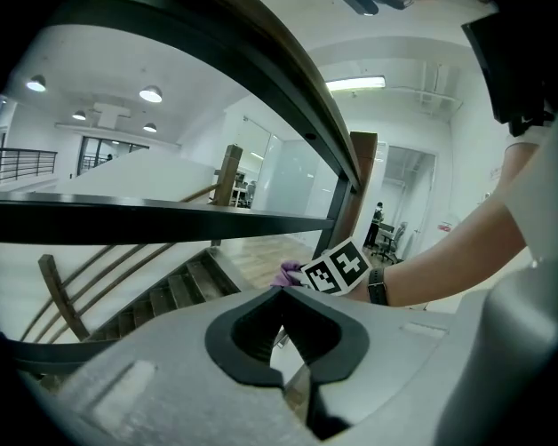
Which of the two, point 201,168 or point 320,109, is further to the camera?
point 201,168

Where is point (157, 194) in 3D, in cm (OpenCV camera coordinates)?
(-116.5, -27.5, 101.2)

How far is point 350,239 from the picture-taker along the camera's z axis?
0.656 ft

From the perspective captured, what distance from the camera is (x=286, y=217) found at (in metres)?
0.225

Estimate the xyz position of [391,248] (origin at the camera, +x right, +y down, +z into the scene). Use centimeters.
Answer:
(282.7, 64.5, 278.4)

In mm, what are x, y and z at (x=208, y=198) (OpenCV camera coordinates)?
(-816, -282, 1431)

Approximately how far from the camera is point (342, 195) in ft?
1.328

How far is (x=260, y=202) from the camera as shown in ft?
11.093

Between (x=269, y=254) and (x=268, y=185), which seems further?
(x=268, y=185)

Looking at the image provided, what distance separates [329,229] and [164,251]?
1.595 meters

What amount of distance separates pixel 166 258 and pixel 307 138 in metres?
1.689

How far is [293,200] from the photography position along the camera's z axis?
302.9cm

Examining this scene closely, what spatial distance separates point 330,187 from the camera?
2467 mm

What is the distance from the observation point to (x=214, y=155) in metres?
2.120

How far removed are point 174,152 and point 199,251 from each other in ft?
19.763

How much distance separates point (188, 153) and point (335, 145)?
4693 mm

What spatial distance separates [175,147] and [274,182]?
5.168m

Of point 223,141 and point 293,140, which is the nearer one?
point 223,141

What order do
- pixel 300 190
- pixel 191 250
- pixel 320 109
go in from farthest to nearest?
pixel 300 190 → pixel 191 250 → pixel 320 109

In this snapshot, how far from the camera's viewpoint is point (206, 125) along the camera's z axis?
2.560 meters

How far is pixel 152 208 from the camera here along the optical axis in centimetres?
9.0

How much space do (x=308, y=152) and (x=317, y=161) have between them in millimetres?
339

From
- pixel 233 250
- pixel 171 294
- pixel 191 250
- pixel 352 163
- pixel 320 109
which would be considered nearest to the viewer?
pixel 320 109
